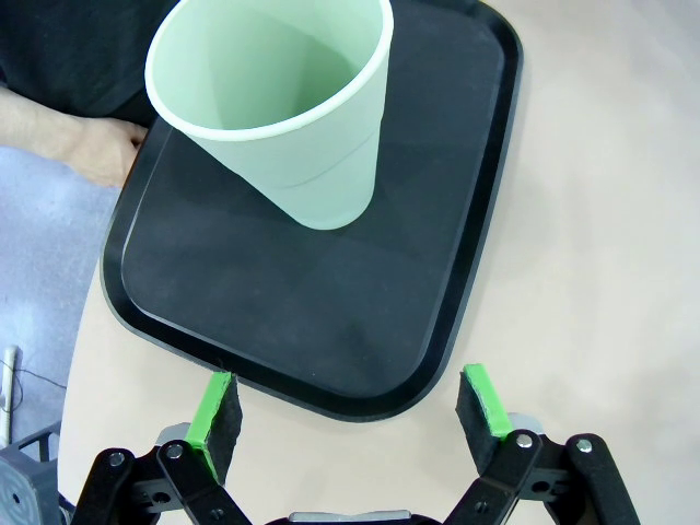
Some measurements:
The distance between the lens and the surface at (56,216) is 1249mm.
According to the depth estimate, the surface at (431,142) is 264mm from the camera.
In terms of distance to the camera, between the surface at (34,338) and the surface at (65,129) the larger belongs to the surface at (34,338).
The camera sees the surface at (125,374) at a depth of 266mm.
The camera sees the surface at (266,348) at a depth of 255mm.
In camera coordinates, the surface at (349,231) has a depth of 261mm.
